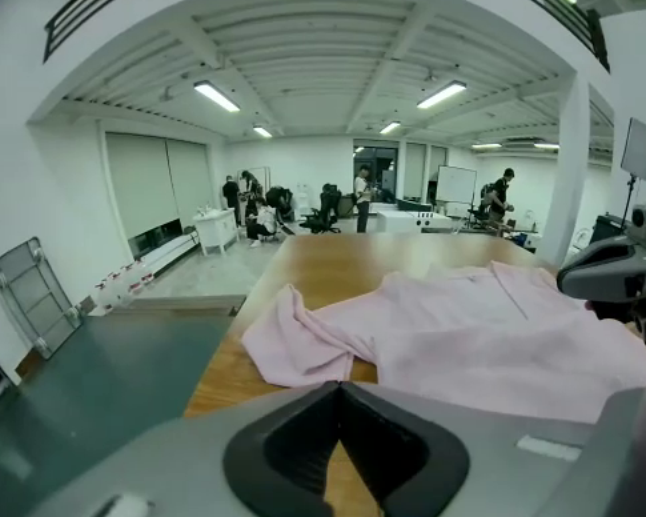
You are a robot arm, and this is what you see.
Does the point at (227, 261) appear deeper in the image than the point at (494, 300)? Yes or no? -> Yes
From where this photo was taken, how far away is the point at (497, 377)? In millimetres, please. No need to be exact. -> 168
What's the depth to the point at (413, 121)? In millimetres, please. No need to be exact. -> 4556
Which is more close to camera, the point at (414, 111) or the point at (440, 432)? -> point at (440, 432)
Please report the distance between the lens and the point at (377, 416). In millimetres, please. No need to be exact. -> 65
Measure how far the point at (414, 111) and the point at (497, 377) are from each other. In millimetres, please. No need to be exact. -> 5370
